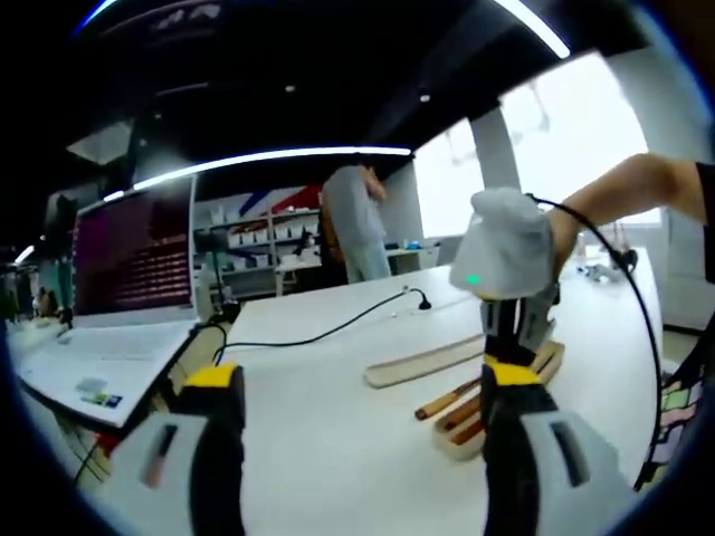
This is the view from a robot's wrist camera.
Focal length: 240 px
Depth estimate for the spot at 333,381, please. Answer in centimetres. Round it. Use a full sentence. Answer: Seen from the camera, the spot at 333,381 lies at a depth of 32 cm.
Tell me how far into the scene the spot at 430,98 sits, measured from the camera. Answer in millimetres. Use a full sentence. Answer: The range from the camera to the spot at 430,98 is 2422 mm.
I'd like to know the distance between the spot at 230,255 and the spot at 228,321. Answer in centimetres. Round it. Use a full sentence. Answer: The spot at 230,255 and the spot at 228,321 are 171 cm apart.
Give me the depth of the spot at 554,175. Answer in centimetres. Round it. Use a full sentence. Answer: Measured from the camera, the spot at 554,175 is 177 cm away.
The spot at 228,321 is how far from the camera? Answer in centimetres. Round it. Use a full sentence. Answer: The spot at 228,321 sits 299 cm from the camera.
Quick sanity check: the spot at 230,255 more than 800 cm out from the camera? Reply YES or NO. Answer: NO
